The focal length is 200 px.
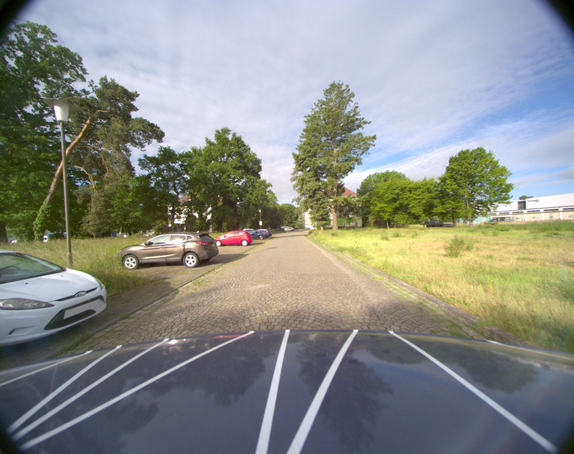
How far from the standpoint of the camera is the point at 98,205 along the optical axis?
2296cm

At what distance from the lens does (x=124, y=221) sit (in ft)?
169

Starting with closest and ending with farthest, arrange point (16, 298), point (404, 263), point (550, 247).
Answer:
1. point (16, 298)
2. point (404, 263)
3. point (550, 247)

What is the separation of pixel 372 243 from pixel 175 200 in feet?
105

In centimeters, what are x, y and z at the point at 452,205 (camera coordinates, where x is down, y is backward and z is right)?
(-331, -2791, 2270)

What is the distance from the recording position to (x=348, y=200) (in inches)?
1365

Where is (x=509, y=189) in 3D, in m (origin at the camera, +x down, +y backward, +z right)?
(-4.77, -24.25, 26.56)

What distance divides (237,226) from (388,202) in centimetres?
4588

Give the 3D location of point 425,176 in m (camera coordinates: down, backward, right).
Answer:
(-10.28, -39.64, 26.96)

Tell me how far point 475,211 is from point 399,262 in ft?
105

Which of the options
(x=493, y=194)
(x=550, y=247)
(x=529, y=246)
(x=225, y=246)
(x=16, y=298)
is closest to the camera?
(x=16, y=298)

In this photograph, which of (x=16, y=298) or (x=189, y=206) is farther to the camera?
(x=189, y=206)

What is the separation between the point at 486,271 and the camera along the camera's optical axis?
18.2ft

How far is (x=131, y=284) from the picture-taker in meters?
6.10

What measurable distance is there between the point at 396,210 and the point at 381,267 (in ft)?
152

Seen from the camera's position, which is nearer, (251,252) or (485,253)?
(485,253)

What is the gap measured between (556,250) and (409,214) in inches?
1438

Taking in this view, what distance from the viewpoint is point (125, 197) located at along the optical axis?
53579 mm

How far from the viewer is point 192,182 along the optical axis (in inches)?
1452

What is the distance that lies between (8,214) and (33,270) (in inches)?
1216

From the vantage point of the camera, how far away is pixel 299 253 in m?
12.2

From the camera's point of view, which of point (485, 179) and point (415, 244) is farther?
point (485, 179)

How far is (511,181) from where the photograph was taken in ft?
80.8
